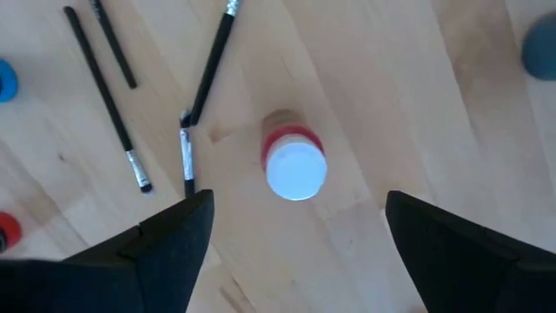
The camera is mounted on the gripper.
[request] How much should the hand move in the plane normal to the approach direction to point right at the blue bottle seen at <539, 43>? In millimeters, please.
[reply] right by 172 mm / up by 60 mm
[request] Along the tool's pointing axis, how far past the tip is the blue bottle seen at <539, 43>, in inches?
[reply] 4.5 in
